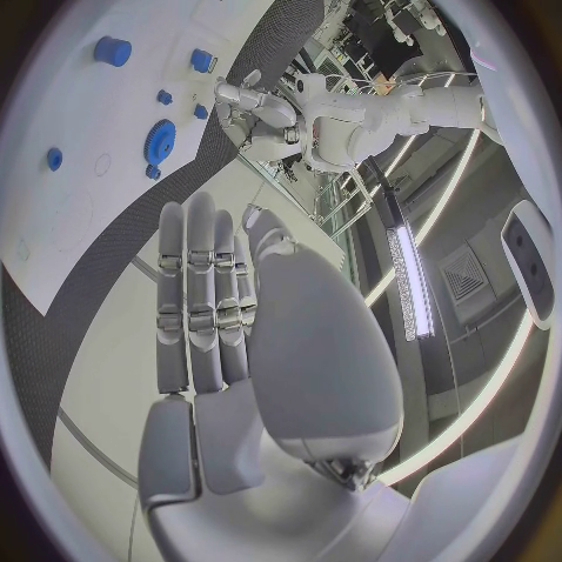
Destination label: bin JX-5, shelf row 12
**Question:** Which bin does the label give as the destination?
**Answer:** JX-5

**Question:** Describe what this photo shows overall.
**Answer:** A wide, round fisheye view shows a large grey and white robot hand in the foreground with another robot hand and arm behind it. Several blue parts sit on a white surface at one side. Bright light strips and a dark grey structure fill the other side of the room.

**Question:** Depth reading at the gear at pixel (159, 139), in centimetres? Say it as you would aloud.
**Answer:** sixteen centimetres

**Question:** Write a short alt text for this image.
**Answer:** Fisheye view of robot hands near a white surface with blue parts on it.

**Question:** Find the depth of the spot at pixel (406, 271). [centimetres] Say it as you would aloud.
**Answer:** fifty-two centimetres

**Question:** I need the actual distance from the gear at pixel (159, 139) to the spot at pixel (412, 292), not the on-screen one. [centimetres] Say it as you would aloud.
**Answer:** seventy-eight centimetres

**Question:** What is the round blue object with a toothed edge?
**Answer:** A gear

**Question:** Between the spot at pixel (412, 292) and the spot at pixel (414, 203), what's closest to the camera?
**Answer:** the spot at pixel (412, 292)

